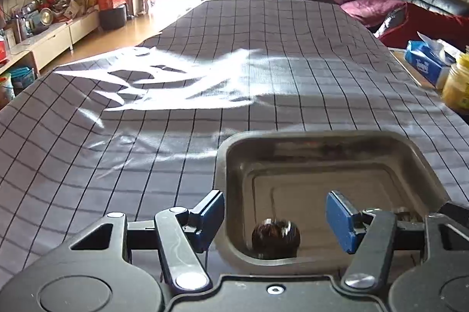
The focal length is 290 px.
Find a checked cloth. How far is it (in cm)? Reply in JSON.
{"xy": [235, 63], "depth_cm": 56.6}
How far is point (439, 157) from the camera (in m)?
0.39
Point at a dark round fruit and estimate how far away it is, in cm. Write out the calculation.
Pixel: (275, 234)
Edge pixels: (251, 239), (300, 239)
Apparent size = 300 - 251 = 49 px
Physical size ≈ 4.4 cm
Distance = focal length × physical size / apparent size = 290 × 4.4 / 49 = 26.0 cm
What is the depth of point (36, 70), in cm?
202.8
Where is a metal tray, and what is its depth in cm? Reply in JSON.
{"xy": [313, 138], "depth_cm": 35.6}
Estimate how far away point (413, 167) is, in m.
0.34
